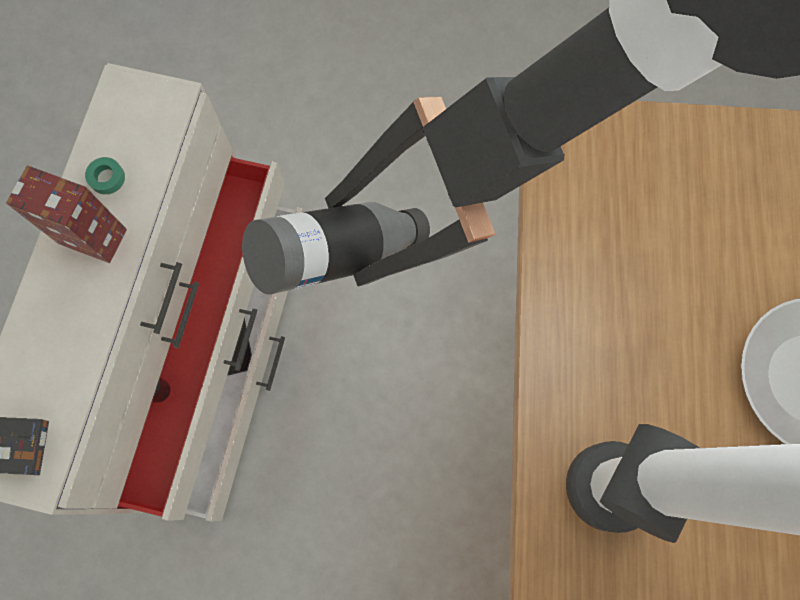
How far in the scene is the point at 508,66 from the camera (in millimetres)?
2007

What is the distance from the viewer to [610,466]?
0.749 meters

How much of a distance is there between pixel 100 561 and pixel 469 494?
83.6 centimetres

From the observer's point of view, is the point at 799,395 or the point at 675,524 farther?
the point at 799,395

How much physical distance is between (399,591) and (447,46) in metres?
1.378

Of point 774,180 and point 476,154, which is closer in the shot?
point 476,154

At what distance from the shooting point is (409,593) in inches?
65.26

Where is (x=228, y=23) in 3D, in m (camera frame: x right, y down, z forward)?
(-0.464, -0.748, 2.040)

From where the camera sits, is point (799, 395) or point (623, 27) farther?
point (799, 395)

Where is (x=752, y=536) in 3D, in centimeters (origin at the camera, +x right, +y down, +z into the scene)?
(38.4, 25.7, 82.0)

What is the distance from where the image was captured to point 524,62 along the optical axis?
201.1 cm

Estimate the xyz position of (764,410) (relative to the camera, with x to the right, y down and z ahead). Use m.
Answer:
(0.406, 0.123, 0.838)

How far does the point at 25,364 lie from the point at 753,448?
1.079m

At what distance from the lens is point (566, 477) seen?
83.1 centimetres

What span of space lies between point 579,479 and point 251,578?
109.3 cm

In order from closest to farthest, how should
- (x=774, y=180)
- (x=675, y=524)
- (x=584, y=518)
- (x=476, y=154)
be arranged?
1. (x=476, y=154)
2. (x=675, y=524)
3. (x=584, y=518)
4. (x=774, y=180)

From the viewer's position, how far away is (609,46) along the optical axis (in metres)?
0.338

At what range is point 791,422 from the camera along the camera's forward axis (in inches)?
33.27

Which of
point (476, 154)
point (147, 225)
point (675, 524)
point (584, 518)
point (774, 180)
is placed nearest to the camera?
point (476, 154)

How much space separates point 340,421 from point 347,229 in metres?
1.294

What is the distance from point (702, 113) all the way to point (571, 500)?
1.689ft

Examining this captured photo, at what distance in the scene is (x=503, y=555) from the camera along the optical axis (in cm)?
167.9

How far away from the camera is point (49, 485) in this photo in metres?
1.146
